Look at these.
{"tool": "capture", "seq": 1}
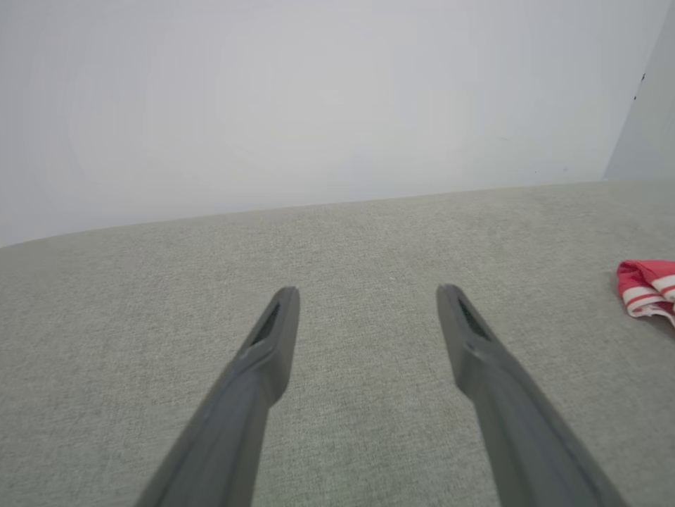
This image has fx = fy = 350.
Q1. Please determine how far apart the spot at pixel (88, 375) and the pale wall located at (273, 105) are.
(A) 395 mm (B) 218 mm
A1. (A) 395 mm

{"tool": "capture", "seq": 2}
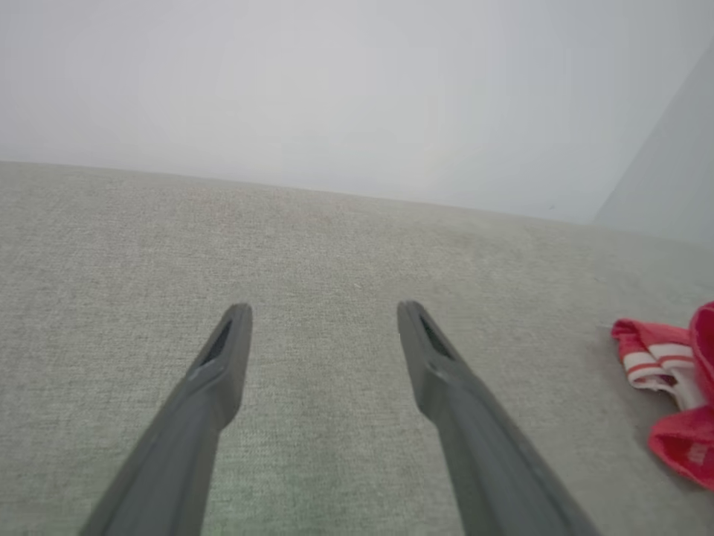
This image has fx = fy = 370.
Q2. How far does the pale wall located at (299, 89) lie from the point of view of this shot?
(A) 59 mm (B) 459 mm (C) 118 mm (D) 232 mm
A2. (B) 459 mm

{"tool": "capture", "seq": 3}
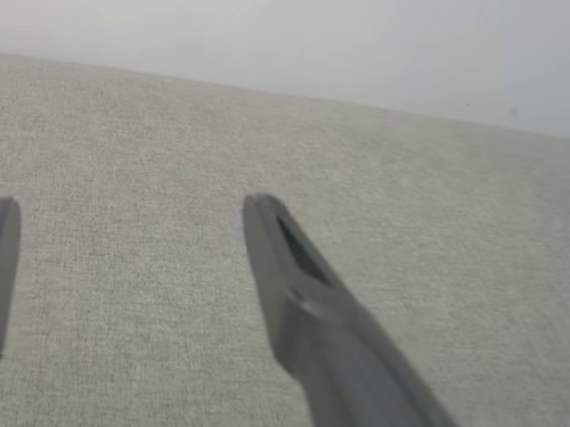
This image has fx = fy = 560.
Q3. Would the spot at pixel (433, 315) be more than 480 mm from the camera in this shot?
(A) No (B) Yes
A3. (A) No

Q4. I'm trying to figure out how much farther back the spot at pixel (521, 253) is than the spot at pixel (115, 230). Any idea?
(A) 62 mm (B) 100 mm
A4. (B) 100 mm

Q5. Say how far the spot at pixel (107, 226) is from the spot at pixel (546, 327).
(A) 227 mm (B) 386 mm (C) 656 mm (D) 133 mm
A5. (A) 227 mm

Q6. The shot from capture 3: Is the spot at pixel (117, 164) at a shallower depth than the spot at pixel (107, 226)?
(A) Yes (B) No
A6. (B) No

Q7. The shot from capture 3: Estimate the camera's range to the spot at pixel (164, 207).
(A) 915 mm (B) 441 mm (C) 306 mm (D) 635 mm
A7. (C) 306 mm

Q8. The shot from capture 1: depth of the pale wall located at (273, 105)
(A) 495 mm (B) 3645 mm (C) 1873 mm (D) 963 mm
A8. (A) 495 mm

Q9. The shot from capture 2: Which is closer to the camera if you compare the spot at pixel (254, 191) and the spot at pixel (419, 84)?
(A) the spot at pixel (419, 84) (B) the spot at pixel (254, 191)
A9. (B) the spot at pixel (254, 191)

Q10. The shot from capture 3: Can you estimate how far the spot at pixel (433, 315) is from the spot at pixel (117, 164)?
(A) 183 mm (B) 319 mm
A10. (A) 183 mm

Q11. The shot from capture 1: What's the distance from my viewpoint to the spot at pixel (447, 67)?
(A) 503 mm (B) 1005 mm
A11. (A) 503 mm

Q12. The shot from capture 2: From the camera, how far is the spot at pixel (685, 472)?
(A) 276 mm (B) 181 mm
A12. (B) 181 mm

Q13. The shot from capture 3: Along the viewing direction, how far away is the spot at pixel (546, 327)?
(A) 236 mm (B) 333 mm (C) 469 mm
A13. (B) 333 mm

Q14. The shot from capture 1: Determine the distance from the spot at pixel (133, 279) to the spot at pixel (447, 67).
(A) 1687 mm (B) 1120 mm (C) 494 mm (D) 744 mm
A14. (C) 494 mm

